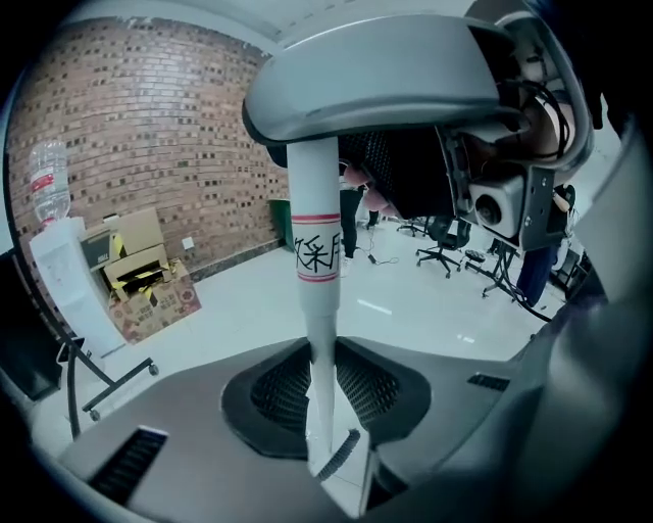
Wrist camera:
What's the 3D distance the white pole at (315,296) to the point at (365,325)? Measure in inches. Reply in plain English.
As the crow flies, the white pole at (315,296) to the point at (365,325) is 40.7 inches.
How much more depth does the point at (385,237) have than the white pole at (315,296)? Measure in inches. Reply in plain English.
With the white pole at (315,296) set to zero depth, the point at (385,237) sits at 105.4 inches.
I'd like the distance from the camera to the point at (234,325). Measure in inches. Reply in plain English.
In this image, the depth of the point at (234,325) is roughly 34.6 inches.
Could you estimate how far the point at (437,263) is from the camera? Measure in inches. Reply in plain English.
From where the picture was taken, the point at (437,263) is about 73.3 inches away.
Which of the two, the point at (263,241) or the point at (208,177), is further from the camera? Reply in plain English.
In this photo, of the point at (263,241) and the point at (208,177), the more distant one is the point at (263,241).
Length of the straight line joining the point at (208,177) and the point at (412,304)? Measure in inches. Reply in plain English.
The real-world distance between the point at (208,177) and the point at (412,304) is approximately 80.4 inches.
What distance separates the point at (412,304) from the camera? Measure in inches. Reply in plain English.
The point at (412,304) sits 44.1 inches from the camera.
